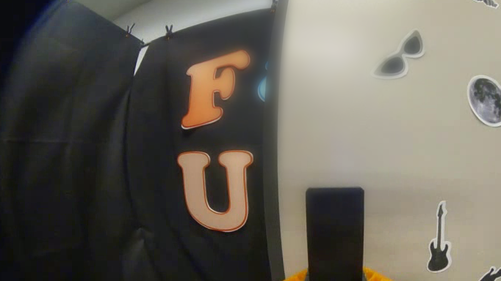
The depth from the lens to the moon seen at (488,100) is 4in.
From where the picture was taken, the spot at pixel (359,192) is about 4in away.
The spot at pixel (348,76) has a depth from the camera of 6in.
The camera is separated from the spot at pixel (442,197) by 5in.
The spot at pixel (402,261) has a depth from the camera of 5in.
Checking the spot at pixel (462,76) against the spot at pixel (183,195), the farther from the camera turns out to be the spot at pixel (183,195).
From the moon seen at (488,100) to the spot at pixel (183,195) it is 34in.
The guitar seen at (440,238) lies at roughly 5in from the camera.
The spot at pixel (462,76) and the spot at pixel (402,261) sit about 7in from each other.
